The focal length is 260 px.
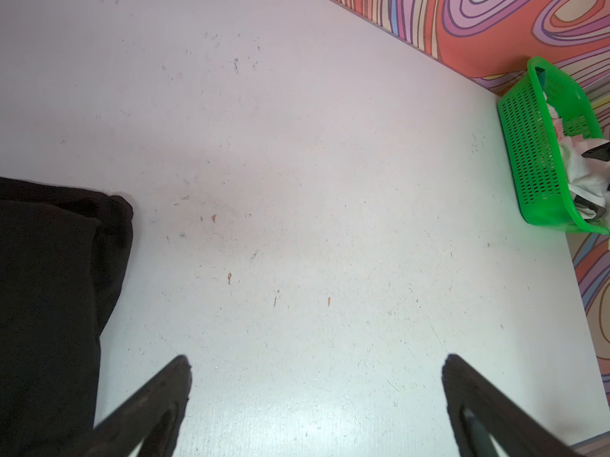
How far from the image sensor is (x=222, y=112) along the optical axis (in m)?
0.322

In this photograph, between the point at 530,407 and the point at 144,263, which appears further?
the point at 530,407

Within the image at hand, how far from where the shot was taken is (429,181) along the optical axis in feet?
1.459

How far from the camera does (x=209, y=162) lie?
0.987ft

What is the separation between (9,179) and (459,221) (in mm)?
575

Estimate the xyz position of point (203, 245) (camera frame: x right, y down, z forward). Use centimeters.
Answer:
(-10.7, 1.6, 27.9)

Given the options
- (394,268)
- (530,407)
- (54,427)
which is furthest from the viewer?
(530,407)

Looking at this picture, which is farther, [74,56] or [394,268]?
[394,268]

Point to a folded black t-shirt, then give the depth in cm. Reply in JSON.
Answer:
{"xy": [24, 277], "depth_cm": 18.4}

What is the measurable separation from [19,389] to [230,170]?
232 mm

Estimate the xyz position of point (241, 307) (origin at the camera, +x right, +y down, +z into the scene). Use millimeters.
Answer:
(-67, 79, 278)

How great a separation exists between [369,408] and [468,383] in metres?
0.280

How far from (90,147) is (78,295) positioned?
0.472ft

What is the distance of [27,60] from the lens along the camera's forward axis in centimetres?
25.6

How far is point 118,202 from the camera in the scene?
0.241 meters

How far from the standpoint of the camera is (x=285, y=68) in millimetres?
378

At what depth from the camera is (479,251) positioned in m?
0.456

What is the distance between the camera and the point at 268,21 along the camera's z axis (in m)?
0.386
